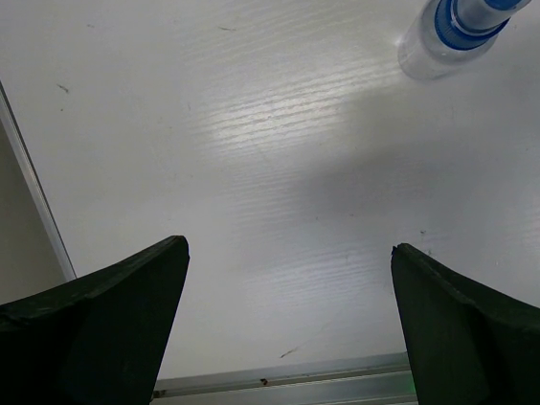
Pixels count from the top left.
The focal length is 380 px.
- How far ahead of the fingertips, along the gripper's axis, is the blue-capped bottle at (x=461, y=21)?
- Approx. 1.6 in.
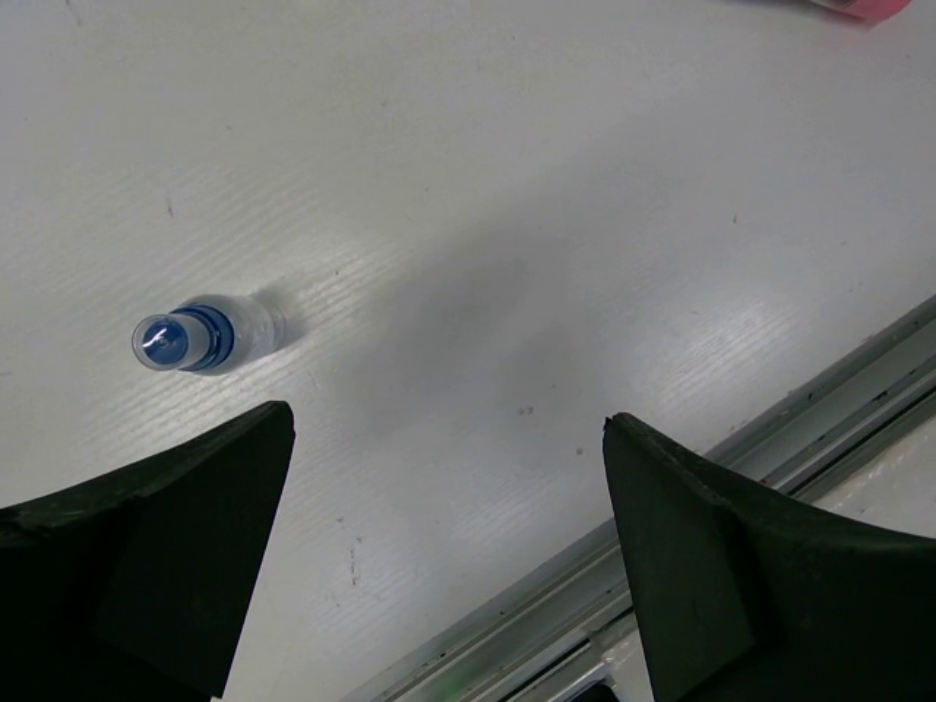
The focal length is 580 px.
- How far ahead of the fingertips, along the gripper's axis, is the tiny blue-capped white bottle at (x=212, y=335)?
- Approx. 1.8 in.
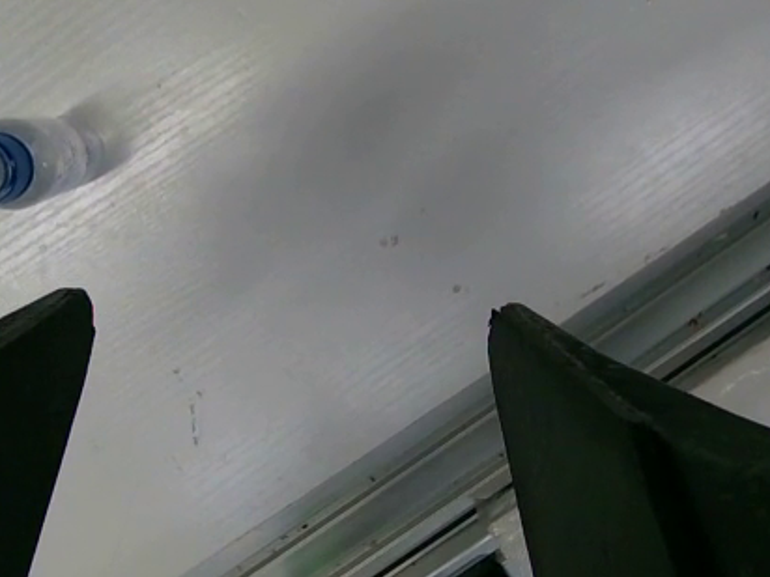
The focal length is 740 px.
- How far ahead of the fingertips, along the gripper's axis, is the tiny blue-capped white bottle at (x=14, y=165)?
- Approx. 3.0 in.
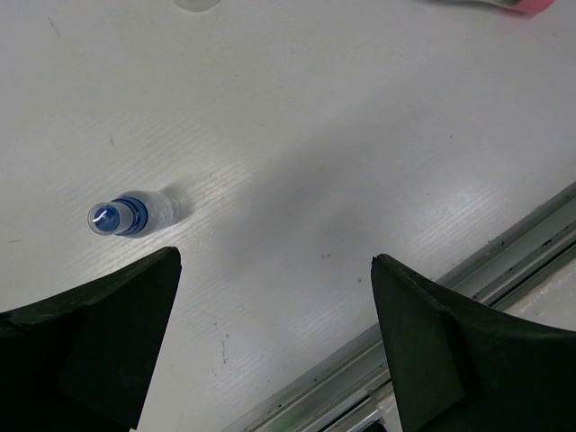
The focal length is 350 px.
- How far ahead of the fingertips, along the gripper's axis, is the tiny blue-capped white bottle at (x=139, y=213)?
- Approx. 2.0 in.
